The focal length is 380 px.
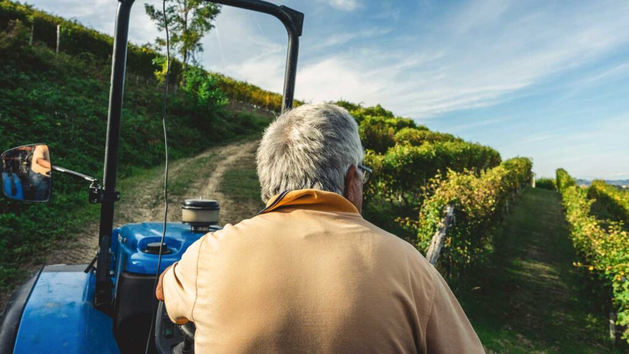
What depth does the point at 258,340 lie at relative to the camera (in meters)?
1.04

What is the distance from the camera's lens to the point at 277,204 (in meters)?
1.25

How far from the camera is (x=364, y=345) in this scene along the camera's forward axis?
3.39 ft

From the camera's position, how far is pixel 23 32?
1393 centimetres

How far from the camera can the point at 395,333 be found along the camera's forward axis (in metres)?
1.06

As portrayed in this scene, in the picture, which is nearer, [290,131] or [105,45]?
[290,131]

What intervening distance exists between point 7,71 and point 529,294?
659 inches

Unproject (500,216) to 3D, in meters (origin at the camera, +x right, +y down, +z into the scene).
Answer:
(6.87, 1.44, 14.03)

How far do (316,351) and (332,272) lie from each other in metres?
0.21

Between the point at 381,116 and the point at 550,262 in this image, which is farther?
the point at 381,116

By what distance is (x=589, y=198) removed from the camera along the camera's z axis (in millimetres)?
30828

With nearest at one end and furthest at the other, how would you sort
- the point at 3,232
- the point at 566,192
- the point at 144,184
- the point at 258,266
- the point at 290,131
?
the point at 258,266, the point at 290,131, the point at 3,232, the point at 144,184, the point at 566,192

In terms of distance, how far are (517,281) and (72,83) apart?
55.4 feet

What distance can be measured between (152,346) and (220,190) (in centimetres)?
1020

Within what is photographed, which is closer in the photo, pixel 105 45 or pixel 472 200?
pixel 472 200

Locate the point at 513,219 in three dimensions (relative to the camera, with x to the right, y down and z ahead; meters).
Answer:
(9.72, 2.05, 18.55)

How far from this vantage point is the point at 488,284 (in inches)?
366

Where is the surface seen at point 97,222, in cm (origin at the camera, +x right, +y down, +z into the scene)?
(-454, 96, 798)

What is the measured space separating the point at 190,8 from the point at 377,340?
1945cm

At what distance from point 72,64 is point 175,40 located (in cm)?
449

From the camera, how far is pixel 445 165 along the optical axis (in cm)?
1566

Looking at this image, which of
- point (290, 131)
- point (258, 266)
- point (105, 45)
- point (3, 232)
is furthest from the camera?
point (105, 45)

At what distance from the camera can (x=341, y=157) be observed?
4.51ft
